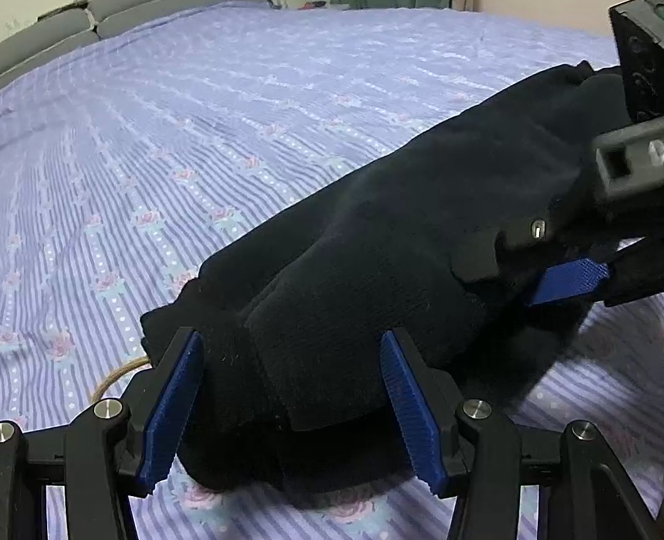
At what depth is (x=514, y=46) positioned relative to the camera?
538mm

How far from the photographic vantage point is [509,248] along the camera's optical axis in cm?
12.3

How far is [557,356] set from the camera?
0.17 metres

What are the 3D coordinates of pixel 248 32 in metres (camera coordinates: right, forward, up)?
(-0.237, 0.974, 0.709)

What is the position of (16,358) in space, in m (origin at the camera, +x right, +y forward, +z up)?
(-0.216, 0.196, -0.068)

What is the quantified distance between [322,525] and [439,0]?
6.796ft

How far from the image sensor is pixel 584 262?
0.521 feet

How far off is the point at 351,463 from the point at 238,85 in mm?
522

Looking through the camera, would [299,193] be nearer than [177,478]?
No

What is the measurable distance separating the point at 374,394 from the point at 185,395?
0.204 ft

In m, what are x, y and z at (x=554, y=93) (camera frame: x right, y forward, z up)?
(0.218, 0.293, 0.160)

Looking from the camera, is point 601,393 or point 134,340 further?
point 134,340

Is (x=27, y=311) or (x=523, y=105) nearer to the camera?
(x=27, y=311)

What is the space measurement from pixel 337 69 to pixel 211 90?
0.19 meters

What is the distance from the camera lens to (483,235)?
0.441 feet

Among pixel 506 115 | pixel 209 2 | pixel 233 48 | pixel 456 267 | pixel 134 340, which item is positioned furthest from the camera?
pixel 209 2

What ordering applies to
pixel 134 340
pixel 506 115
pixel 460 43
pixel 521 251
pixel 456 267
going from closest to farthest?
pixel 521 251, pixel 456 267, pixel 134 340, pixel 506 115, pixel 460 43

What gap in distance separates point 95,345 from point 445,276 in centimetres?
20.2

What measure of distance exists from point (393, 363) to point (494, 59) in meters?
0.57

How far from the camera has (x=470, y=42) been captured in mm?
567

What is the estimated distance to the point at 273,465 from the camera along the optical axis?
139 millimetres

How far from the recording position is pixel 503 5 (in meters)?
1.40

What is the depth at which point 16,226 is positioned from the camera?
1.077 ft
